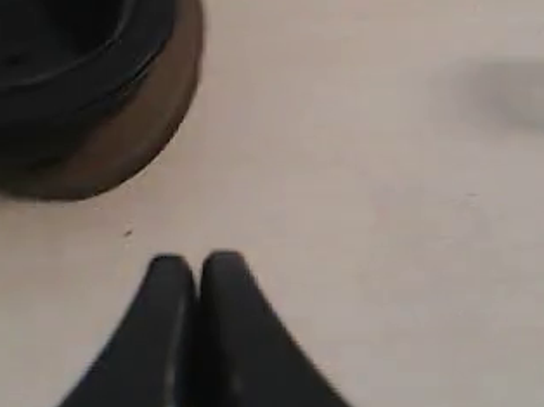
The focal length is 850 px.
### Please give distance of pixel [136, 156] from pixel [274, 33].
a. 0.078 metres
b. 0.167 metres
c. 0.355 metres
b.

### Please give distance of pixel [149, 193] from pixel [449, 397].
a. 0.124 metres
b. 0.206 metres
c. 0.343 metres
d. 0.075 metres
b.

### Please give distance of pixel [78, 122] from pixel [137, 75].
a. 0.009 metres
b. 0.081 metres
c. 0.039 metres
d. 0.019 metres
c.

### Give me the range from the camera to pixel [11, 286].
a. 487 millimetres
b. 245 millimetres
a.

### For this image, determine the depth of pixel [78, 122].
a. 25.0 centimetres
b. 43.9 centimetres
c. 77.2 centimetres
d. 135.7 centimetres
b.

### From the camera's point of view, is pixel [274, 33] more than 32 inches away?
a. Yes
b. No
b.

